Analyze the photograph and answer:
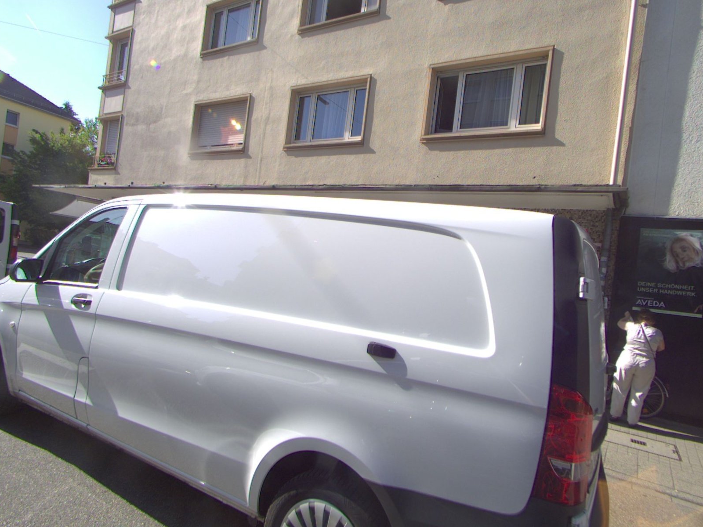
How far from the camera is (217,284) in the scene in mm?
2378

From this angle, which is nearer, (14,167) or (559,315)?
(559,315)

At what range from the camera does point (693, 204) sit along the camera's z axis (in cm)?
600

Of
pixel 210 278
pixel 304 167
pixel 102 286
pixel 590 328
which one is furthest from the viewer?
pixel 304 167

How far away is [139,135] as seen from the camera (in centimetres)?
1430

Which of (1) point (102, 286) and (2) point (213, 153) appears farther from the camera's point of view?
(2) point (213, 153)

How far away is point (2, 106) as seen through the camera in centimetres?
3947

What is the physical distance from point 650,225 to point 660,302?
3.64ft

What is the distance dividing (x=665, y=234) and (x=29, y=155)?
49535mm

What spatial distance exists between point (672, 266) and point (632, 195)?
1.16 meters

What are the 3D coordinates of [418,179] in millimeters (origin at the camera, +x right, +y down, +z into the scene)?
(1330, -1580, 8522)

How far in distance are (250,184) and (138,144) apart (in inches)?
218

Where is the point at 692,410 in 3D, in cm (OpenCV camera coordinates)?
(476, 197, 576)

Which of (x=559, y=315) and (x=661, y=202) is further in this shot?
(x=661, y=202)

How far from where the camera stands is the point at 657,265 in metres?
6.15

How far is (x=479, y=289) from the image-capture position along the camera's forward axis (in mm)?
1684

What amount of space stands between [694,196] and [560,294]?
20.6 ft

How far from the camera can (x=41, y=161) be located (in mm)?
36079

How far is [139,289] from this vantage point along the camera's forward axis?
8.92 feet

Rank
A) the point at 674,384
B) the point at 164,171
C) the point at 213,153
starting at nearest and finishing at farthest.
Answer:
the point at 674,384 → the point at 213,153 → the point at 164,171

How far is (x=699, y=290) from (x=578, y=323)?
6.20m

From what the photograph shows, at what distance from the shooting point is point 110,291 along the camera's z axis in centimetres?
286

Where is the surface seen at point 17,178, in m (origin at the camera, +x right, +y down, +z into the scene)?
(-26.77, -6.54, 36.56)
